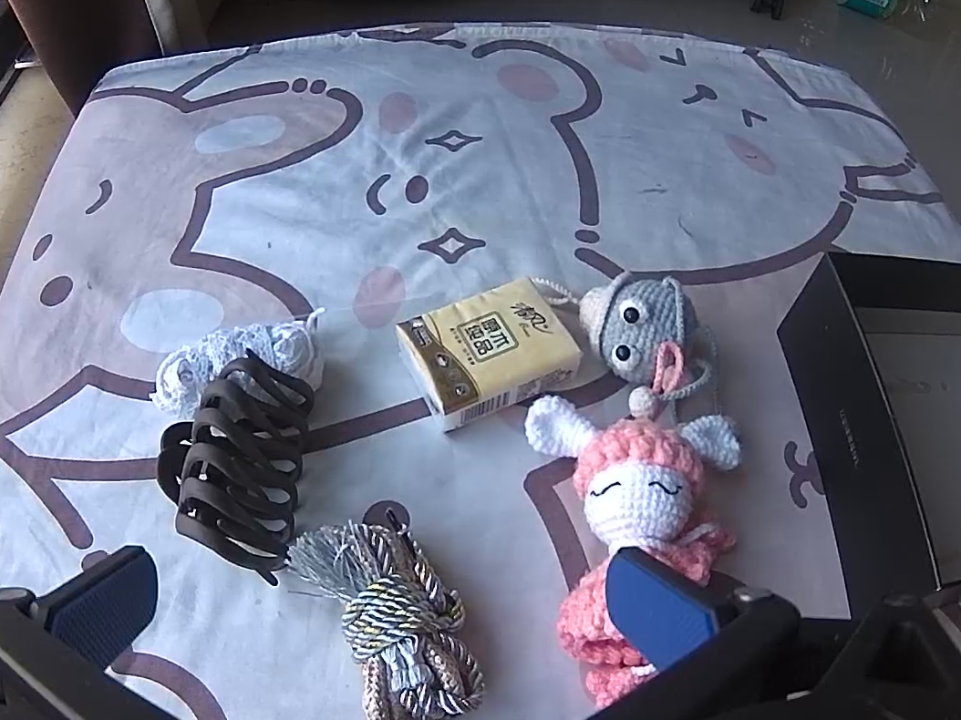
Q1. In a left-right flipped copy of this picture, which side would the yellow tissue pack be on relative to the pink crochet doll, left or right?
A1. right

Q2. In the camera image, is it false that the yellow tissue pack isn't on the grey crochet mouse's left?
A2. yes

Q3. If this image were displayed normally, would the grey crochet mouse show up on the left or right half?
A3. right

